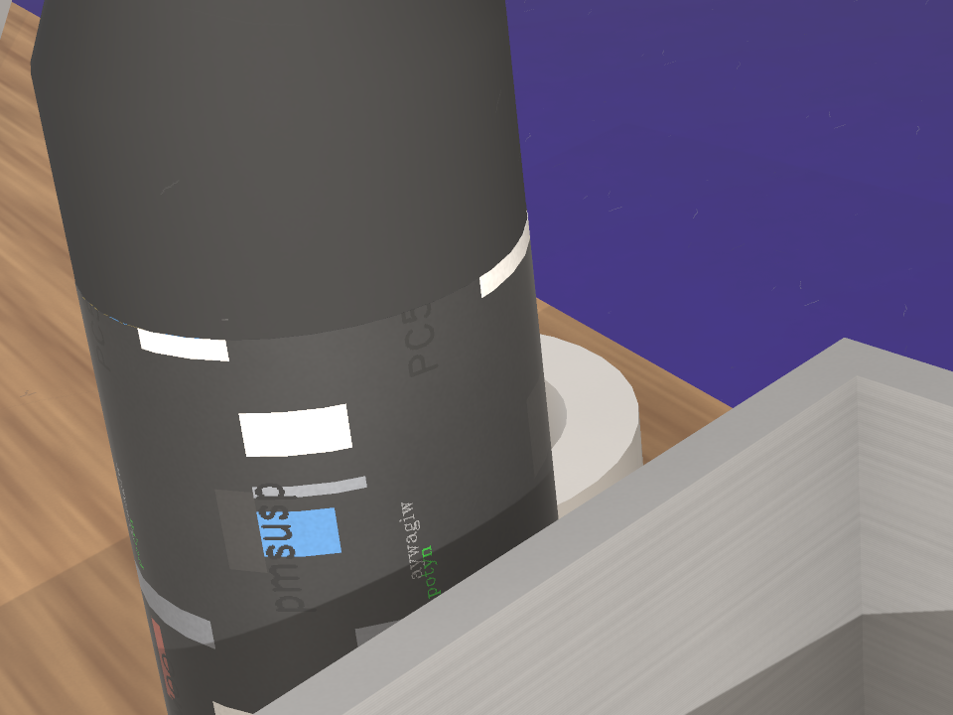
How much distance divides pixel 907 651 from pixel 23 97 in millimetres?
607

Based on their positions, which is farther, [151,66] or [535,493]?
[535,493]

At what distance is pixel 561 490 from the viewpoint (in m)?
0.51

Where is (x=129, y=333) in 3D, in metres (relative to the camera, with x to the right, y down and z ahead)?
(-0.054, -0.004, 0.322)

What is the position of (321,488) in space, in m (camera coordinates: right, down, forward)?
(-0.024, 0.020, 0.324)

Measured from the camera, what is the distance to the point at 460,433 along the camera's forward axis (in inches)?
12.99

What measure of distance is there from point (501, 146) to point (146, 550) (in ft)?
0.30

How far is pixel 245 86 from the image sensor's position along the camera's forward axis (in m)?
0.29

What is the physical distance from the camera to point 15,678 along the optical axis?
50.2cm

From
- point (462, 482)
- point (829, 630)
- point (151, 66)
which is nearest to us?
point (151, 66)

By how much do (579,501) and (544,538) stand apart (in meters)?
0.20

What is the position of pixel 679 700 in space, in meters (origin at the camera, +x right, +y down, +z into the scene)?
(0.033, 0.055, 0.334)

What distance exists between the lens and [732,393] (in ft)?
5.99

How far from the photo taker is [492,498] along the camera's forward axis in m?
0.34

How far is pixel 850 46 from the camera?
2574mm

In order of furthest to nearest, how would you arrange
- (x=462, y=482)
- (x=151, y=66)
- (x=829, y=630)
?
(x=829, y=630) → (x=462, y=482) → (x=151, y=66)

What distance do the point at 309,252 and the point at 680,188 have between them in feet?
6.41

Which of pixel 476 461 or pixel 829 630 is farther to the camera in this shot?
pixel 829 630

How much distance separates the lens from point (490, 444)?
1.102ft

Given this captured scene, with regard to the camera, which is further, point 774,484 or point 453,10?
point 774,484

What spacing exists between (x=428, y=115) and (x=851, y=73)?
2.25m

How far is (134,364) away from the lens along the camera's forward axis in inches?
12.80
